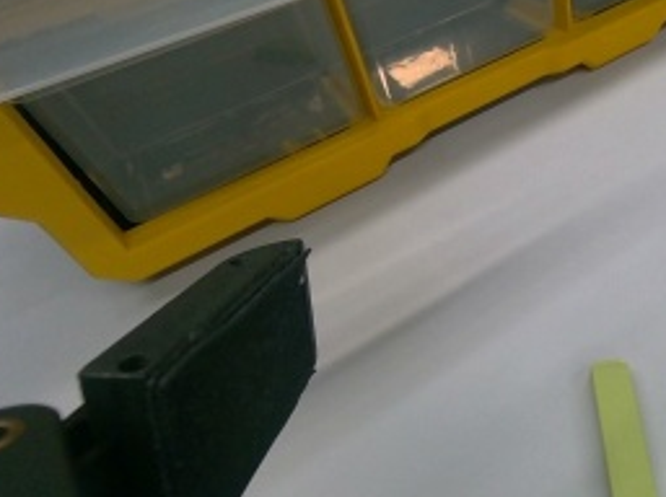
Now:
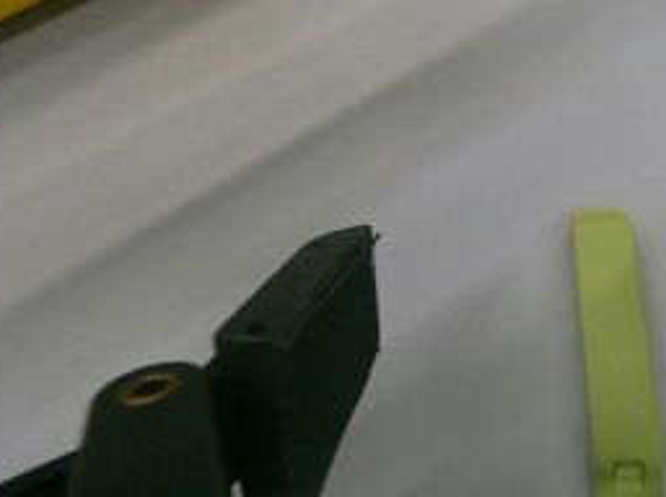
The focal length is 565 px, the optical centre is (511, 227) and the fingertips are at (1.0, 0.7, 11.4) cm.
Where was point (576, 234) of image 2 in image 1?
[594, 376]
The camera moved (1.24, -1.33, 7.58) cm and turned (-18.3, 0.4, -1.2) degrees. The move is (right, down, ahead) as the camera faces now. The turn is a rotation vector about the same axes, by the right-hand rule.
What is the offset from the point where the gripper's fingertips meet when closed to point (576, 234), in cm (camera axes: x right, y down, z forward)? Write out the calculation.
Match in image 1: (594, 376)
Lens distortion: small
Corrected for the turn = (594, 376) rotated by (18.3, -0.4, 1.2) degrees = (586, 194)
Parallax in y = 194 − 234 = -40 px
Pixels from centre = 194 − 227 = -33 px
Depth = (focal length × move down − pixels from centre × move ahead) ÷ parallax = (565 × (-1.33) − (-33) × 7.58) ÷ (-40) = (-751.45 − (-250.14)) ÷ (-40) = -501.31 ÷ (-40) = 12.5 cm
Right of the camera = (x − centre x) × depth ÷ focal length = (576 − 511) × 12.5 ÷ 565 = 1.4 cm
Down from the camera = (y − centre y) × depth ÷ focal length = (234 − 227) × 12.5 ÷ 565 = 0.2 cm
From the fingertips = (right, down, depth) − fingertips = (1.4, 0.2, 12.5) − (1.0, 0.7, 11.4) = (0.4, -0.5, 1.1) cm
If I closed now, would that point be between the fingertips? maybe
